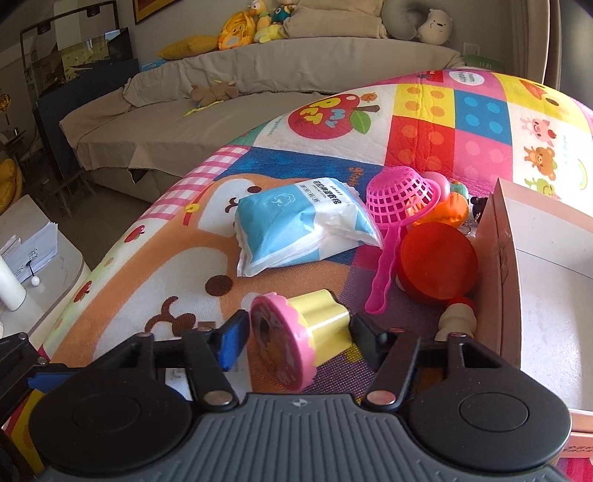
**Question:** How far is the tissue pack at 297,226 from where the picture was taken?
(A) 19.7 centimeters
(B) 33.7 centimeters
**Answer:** (A) 19.7 centimeters

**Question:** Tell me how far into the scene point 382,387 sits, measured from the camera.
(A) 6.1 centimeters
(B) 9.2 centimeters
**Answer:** (A) 6.1 centimeters

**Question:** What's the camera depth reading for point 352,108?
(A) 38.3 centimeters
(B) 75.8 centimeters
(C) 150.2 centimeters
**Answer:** (A) 38.3 centimeters

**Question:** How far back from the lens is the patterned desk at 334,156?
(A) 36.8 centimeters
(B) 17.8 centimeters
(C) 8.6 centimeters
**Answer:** (A) 36.8 centimeters

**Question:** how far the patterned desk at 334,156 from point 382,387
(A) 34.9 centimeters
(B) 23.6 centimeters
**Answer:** (A) 34.9 centimeters

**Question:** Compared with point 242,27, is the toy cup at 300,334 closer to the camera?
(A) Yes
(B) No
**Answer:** (A) Yes

